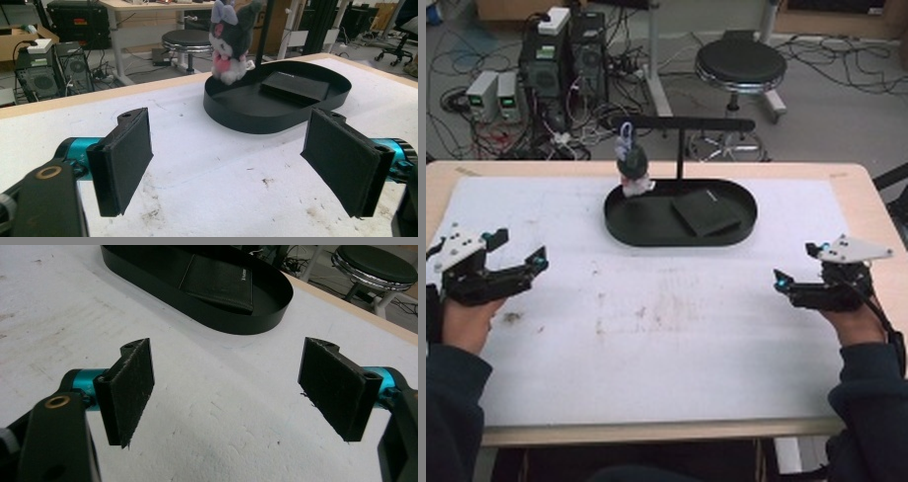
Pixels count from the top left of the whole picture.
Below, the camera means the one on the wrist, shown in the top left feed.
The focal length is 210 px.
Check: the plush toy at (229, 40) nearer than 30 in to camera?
Yes
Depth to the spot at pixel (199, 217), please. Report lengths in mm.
192 mm
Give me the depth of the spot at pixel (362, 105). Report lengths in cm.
38.7 cm
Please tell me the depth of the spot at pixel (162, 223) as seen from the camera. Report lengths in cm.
18.6 cm
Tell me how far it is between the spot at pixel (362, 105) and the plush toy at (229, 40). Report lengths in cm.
27.4 cm
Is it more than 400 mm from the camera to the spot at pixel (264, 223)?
No
